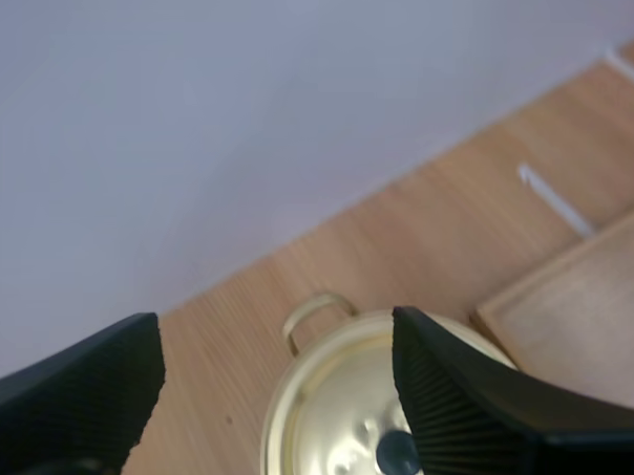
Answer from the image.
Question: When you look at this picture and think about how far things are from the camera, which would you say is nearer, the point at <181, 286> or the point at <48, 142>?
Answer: point at <48, 142>

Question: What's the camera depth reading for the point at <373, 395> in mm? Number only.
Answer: 248

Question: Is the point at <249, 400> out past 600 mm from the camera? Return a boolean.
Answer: False

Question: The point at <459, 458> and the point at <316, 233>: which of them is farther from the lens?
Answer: point at <316, 233>

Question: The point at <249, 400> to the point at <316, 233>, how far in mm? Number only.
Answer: 158

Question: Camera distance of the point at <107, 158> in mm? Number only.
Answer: 226

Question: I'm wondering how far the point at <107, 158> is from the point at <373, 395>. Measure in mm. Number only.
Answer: 206

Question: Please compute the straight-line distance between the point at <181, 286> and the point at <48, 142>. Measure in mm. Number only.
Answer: 180

